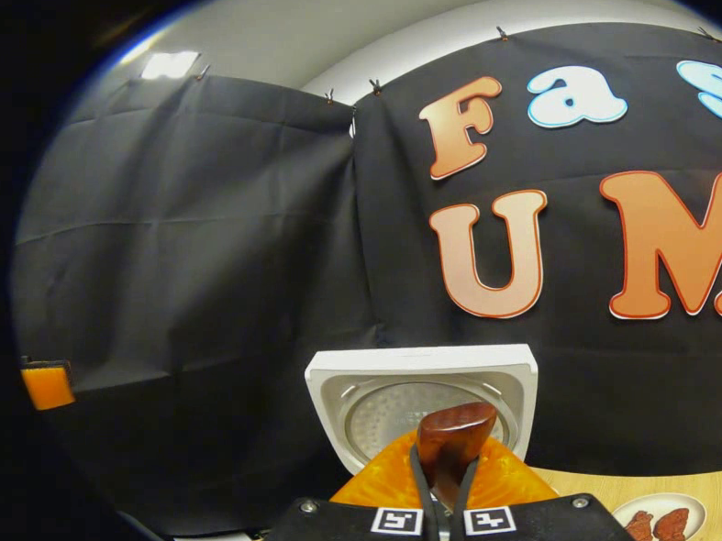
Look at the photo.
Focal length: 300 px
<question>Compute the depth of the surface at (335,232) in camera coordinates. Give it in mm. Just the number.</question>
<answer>904</answer>
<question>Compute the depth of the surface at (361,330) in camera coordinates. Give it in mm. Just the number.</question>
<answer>884</answer>
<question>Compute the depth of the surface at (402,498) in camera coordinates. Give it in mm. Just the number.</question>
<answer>65</answer>
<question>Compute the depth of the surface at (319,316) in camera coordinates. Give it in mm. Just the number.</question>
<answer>811</answer>
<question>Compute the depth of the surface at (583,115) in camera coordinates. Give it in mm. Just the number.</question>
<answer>402</answer>
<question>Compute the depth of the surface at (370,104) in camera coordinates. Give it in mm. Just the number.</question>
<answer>979</answer>
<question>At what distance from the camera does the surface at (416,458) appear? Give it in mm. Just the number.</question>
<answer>87</answer>
